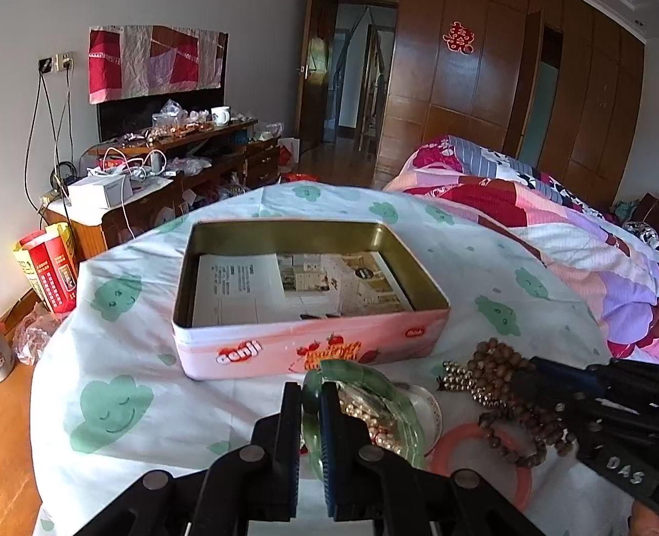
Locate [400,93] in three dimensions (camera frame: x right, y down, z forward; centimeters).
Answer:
(70.0, -170.4, 264.3)

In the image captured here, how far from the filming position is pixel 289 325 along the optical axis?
184 millimetres

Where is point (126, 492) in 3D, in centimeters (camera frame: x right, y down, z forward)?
(-4.9, 5.3, 4.9)

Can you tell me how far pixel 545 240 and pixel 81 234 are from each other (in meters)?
1.48

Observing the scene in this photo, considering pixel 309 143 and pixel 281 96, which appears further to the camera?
pixel 309 143

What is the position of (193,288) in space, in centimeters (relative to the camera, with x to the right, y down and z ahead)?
(-11.9, 1.6, 25.7)

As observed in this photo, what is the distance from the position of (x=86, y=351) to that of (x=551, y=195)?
5.006ft

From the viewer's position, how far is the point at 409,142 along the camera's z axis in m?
2.86

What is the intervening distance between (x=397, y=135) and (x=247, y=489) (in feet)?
10.54

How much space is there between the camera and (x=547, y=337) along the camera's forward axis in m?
0.28

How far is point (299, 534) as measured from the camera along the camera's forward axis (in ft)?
0.36

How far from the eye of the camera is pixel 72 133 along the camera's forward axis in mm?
906

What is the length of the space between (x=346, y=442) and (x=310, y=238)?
0.26 meters

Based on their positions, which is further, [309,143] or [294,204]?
[309,143]

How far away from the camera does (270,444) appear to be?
3.06 inches

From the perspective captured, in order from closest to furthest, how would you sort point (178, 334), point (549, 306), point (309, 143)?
point (178, 334) → point (549, 306) → point (309, 143)

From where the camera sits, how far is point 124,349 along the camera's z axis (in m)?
0.18

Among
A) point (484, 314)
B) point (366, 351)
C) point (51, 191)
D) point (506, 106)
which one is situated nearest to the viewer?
point (366, 351)

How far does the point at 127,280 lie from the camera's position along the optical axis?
247 millimetres

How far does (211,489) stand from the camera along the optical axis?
5.5cm

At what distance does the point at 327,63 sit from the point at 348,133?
156.4 centimetres

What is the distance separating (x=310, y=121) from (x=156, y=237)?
3373mm

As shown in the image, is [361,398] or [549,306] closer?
[361,398]
